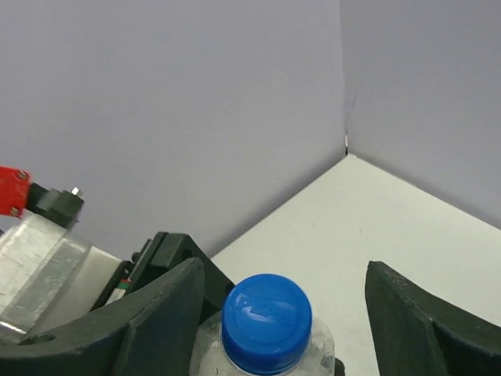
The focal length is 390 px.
fingertips—the bottle distance?
[a] 7.8cm [b] 3.9cm [c] 31.2cm [d] 15.6cm
Answer: b
